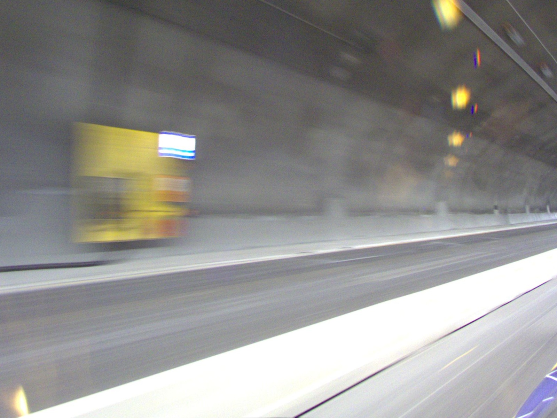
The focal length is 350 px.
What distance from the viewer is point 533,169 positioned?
30.5 metres

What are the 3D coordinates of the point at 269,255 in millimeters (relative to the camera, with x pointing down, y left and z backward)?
(1278, 268, -9960)

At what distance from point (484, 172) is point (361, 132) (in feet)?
48.8

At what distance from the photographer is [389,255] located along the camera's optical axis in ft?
33.9

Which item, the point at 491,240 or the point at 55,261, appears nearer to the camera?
the point at 55,261

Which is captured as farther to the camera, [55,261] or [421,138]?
[421,138]

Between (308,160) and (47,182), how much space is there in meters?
8.17

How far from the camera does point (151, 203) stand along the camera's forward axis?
856cm

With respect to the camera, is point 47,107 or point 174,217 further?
point 174,217

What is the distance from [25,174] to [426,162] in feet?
57.0

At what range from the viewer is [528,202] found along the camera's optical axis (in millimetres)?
33487

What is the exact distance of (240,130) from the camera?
1062 cm

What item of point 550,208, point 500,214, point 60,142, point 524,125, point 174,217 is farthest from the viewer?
point 550,208

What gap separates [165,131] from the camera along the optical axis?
9209 millimetres

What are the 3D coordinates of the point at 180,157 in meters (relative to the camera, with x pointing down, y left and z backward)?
(-1.19, 2.36, -8.29)

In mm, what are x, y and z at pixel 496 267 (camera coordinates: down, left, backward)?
(1392, -5367, -8521)

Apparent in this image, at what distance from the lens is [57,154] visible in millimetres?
7835

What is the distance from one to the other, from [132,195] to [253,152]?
4.29 m

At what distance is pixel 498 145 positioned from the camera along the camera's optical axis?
73.0 feet

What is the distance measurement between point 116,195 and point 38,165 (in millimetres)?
1751

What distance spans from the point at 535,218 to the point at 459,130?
22791 mm

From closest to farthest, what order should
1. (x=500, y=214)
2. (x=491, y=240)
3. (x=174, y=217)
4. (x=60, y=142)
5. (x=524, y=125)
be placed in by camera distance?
(x=60, y=142), (x=174, y=217), (x=491, y=240), (x=524, y=125), (x=500, y=214)

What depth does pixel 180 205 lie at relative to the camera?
978 centimetres
